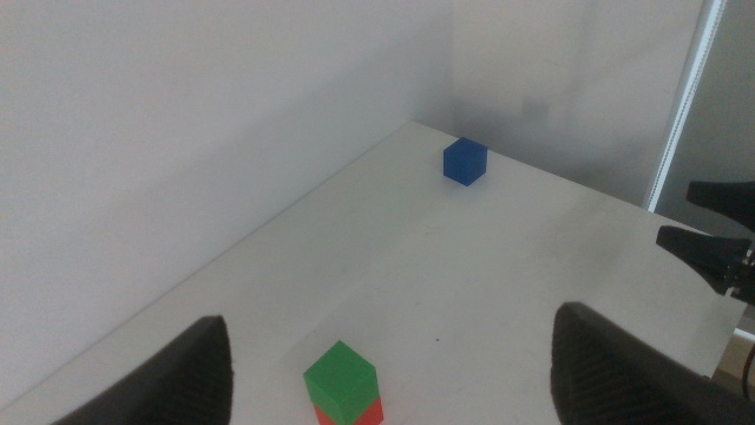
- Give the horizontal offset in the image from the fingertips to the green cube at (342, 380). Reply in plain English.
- For the fingers to line up with the green cube at (342, 380), the hand should shift 0.037 m left.
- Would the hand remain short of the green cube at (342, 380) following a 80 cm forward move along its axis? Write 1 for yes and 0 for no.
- 0
